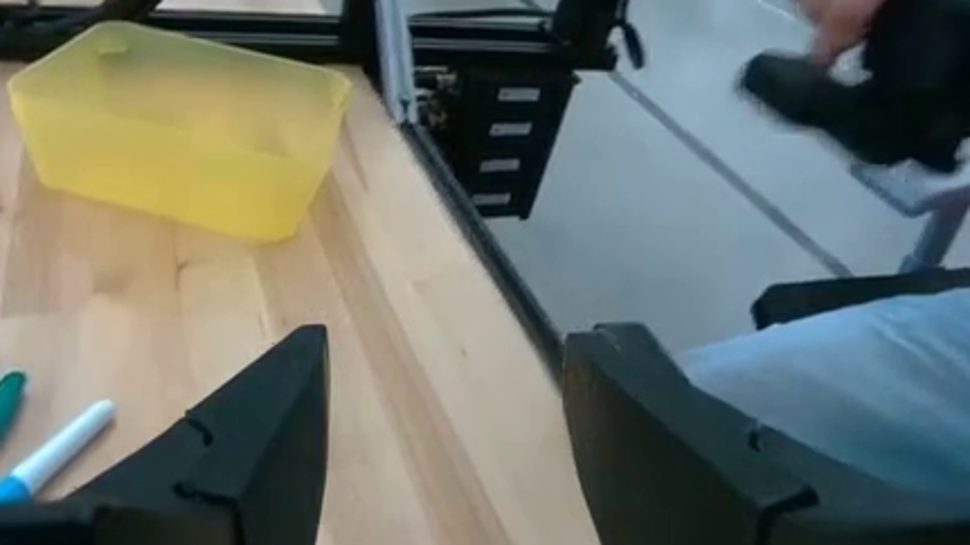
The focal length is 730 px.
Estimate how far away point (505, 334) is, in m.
0.415
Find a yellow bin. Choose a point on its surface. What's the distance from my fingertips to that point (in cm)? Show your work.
Where the fingertips would meet: pixel (456, 362), depth ≈ 11.0 cm
Yellow bin: pixel (140, 140), depth ≈ 42.4 cm
Forward = object depth − fingertip depth = 42.4 − 11.0 = 31.4 cm
Right of the fingertips ≈ -15.5 cm
Down from the fingertips ≈ -7.4 cm
Distance = √(forward² + right² + down²) = √(31.4² + (-15.5)² + (-7.4)²) = 35.8 cm
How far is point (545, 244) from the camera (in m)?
2.118
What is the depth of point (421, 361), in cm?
38.7
